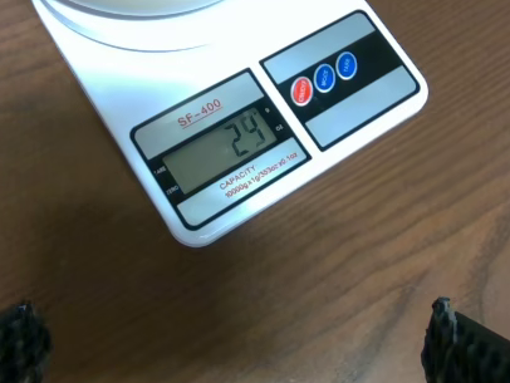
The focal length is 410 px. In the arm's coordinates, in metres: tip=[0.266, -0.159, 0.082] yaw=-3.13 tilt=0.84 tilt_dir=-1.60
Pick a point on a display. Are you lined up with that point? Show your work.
Display: at (231, 143)
Where the gripper would land, going straight down: (226, 342)
Gap right in the picture ≈ -0.001 m
Gap up in the picture ≈ 0.086 m
Picture right, in the arm's axes = (cos(yaw), sin(yaw)) = (cos(-3.13), sin(-3.13)) = (-1.000, -0.012)
Picture up, in the arm's axes = (-sin(yaw), cos(yaw)) = (0.012, -1.000)
Move = gap right · picture right + gap up · picture up = -0.001 · (-1.000, -0.012) + 0.086 · (0.012, -1.000) = (0.002, -0.086) m
Goal = tip + move = (0.266, -0.159) + (0.002, -0.086) = (0.268, -0.245) m
Distance to move = √(0.002² + (-0.086)²) = 0.086 m
Lined up (within 0.02 m)? 0.086 ≥ 0.02, so no
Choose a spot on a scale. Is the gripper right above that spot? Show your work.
Scale: at (245, 88)
Where the gripper would land, going straight down: (226, 342)
Gap right in the picture ≈ 0.005 m
Gap up in the picture ≈ 0.115 m
Picture right, in the arm's axes = (cos(yaw), sin(yaw)) = (cos(-3.13), sin(-3.13)) = (-1.000, -0.012)
Picture up, in the arm's axes = (-sin(yaw), cos(yaw)) = (0.012, -1.000)
Move = gap right · picture right + gap up · picture up = 0.005 · (-1.000, -0.012) + 0.115 · (0.012, -1.000) = (-0.004, -0.115) m
Goal = tip + move = (0.266, -0.159) + (-0.004, -0.115) = (0.262, -0.274) m
Distance to move = √((-0.004)² + (-0.115)²) = 0.115 m
Lined up (within 0.02 m)? 0.115 ≥ 0.02, so no
